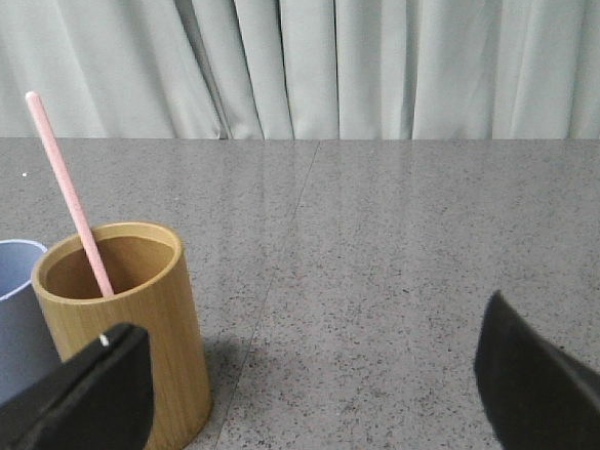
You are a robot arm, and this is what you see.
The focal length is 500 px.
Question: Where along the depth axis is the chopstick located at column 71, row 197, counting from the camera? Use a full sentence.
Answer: The chopstick located at column 71, row 197 lies at roughly 30.8 cm from the camera.

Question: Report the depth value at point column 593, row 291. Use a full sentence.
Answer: The distance from the camera to point column 593, row 291 is 43.3 cm.

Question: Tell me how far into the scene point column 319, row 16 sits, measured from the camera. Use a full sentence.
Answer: Looking through the camera, point column 319, row 16 is about 67.8 cm away.

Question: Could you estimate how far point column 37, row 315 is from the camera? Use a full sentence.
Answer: The estimated depth of point column 37, row 315 from the camera is 32.4 cm.

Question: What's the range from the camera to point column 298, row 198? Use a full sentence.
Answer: By my estimate, point column 298, row 198 is 61.0 cm from the camera.

